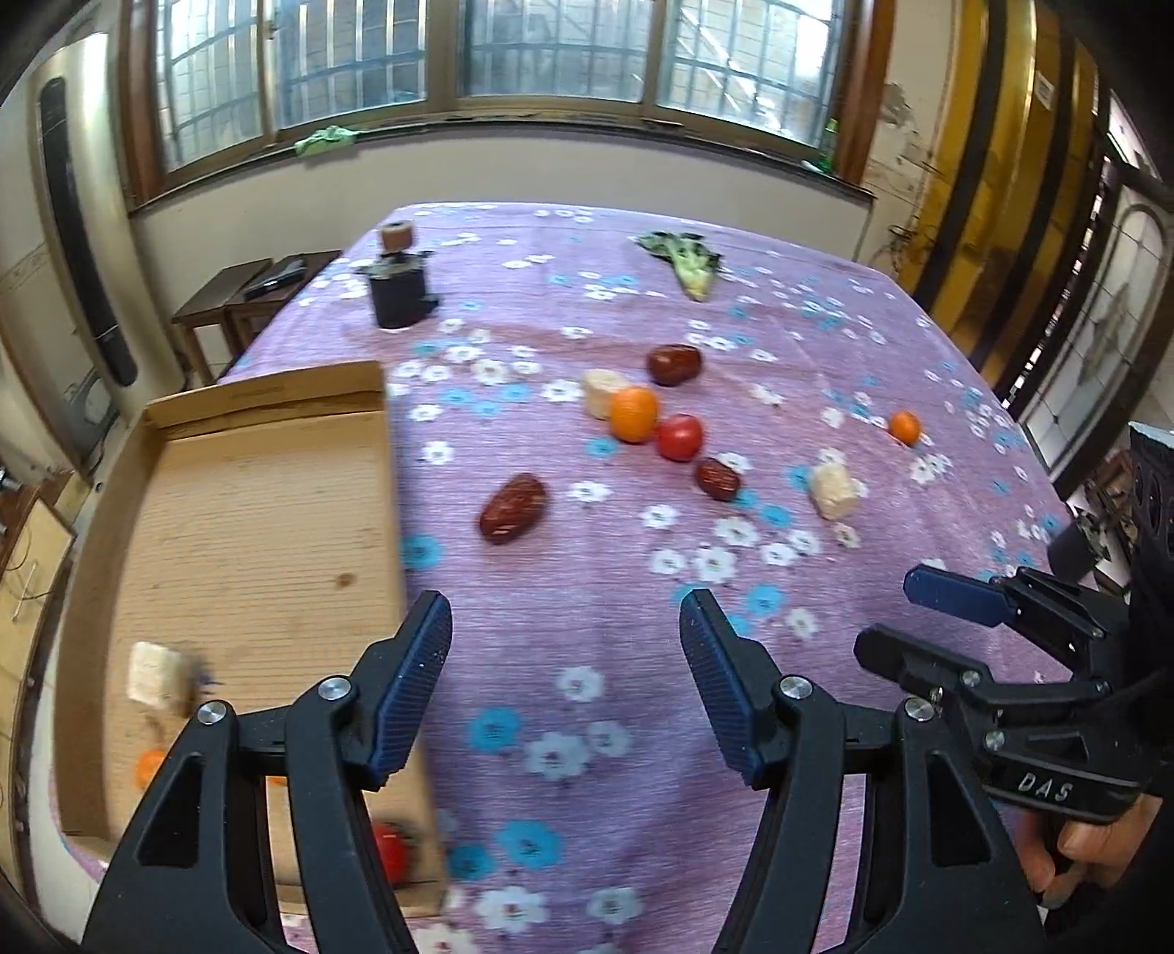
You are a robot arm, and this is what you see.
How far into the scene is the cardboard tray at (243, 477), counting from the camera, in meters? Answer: 0.24 m.
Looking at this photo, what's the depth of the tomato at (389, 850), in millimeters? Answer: 116 mm.
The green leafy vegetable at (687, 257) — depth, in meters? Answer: 0.48 m.
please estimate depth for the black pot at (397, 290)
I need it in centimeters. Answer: 35 cm.
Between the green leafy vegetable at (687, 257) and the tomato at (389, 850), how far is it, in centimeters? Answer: 58 cm.
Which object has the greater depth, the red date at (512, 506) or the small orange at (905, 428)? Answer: The small orange.
